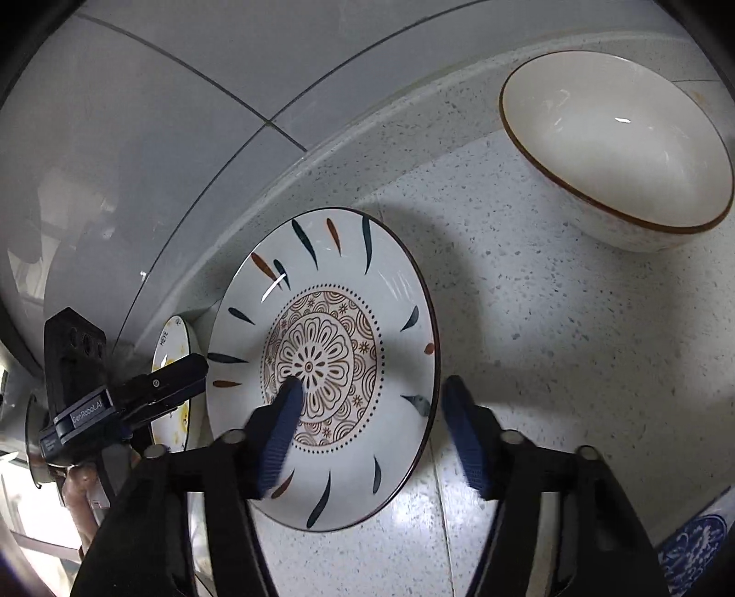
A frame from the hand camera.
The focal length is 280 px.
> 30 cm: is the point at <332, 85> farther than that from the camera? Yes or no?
no
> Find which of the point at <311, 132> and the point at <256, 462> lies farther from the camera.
point at <311, 132>
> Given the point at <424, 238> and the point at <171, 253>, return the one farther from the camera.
point at <171, 253>
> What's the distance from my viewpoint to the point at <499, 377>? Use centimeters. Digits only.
12.0
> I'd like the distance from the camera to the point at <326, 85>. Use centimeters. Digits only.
12.9
